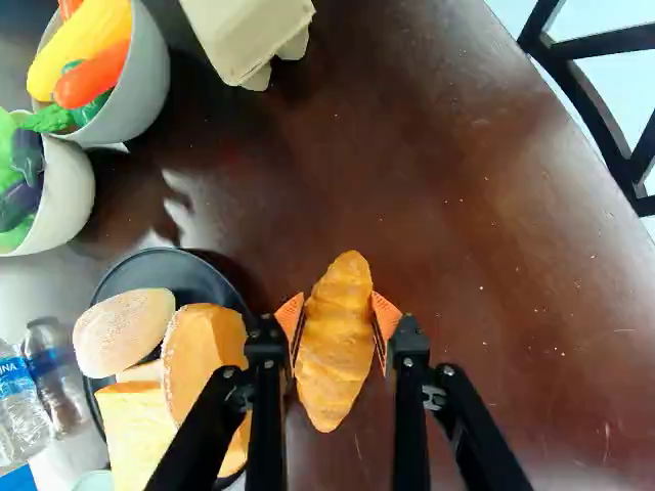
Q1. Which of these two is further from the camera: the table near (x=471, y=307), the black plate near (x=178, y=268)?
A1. black plate

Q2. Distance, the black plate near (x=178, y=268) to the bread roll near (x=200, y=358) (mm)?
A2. 111

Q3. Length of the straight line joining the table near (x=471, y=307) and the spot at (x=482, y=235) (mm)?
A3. 55

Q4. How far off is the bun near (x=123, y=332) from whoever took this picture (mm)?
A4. 218

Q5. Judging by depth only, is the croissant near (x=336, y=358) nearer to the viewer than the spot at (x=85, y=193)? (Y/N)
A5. Y

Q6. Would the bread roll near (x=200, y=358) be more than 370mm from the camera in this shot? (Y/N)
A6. N

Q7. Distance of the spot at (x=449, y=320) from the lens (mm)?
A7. 190

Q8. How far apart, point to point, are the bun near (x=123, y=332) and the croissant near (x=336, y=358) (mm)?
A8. 199

